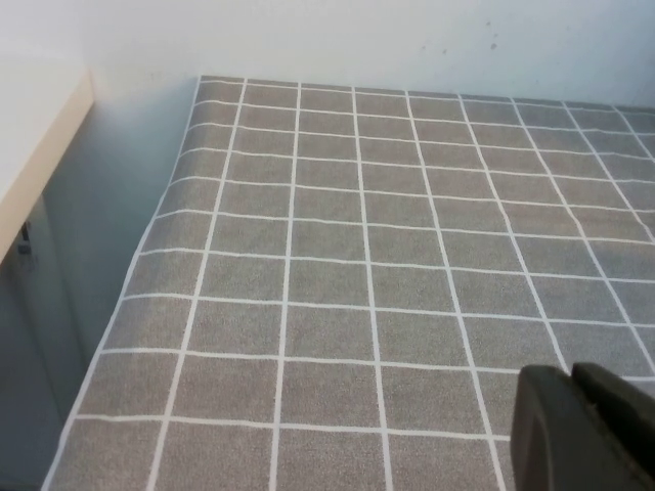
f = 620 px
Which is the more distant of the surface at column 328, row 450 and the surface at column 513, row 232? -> surface at column 513, row 232
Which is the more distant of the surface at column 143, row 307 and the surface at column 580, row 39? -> surface at column 580, row 39
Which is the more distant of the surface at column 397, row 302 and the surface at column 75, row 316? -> surface at column 75, row 316
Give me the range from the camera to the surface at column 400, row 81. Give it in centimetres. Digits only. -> 58.4
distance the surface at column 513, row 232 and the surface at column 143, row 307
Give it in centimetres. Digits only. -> 23.9
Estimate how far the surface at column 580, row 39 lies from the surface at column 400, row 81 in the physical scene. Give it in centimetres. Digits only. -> 16.4
